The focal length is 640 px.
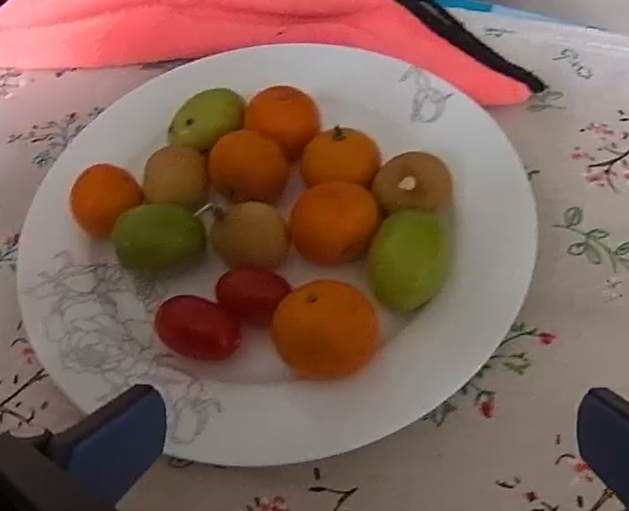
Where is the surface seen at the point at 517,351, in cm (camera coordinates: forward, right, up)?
(21.9, 7.1, -3.4)

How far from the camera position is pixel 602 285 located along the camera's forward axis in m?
0.231

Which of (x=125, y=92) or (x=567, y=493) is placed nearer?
(x=567, y=493)

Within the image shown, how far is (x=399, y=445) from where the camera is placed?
20.3 centimetres

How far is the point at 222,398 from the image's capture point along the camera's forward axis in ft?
0.674

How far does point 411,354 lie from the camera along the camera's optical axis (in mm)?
206

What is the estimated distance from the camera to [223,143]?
245mm

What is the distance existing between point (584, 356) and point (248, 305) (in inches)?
4.70

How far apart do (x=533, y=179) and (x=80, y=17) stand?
0.827 ft

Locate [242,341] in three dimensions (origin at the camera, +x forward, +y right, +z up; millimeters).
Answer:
(222, -25, -30)

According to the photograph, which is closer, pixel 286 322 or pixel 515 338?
pixel 286 322

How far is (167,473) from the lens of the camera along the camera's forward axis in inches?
7.84

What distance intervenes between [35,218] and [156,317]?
3.19 inches

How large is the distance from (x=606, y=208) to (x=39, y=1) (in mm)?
307

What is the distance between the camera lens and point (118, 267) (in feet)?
0.812

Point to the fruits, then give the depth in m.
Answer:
(254, 234), 0.226 m

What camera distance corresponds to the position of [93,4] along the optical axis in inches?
12.64

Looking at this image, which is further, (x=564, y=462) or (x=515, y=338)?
(x=515, y=338)
